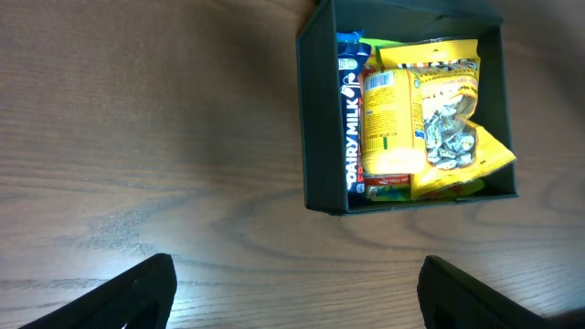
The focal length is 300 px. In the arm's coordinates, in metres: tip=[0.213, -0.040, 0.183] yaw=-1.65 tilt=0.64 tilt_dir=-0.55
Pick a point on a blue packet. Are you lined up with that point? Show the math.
Blue packet: pixel (354, 51)
Where the gripper would land if it went straight down: (225, 221)
Gap right in the image ≈ 0.099 m
Gap up in the image ≈ 0.153 m
Image right, in the arm's axes = (cos(yaw), sin(yaw)) = (cos(-1.65), sin(-1.65)) = (-0.079, -0.997)
Image up, in the arm's axes = (-sin(yaw), cos(yaw)) = (0.997, -0.079)
Move = gap right × image right + gap up × image up = 0.099 × (-0.079, -0.997) + 0.153 × (0.997, -0.079) = (0.145, -0.111) m
Target = tip + move = (0.213, -0.040) + (0.145, -0.111) = (0.358, -0.151) m
Length of the move = √(0.145² + (-0.111)²) = 0.183 m
Lined up (within 0.02 m)? 0.183 ≥ 0.02, so no
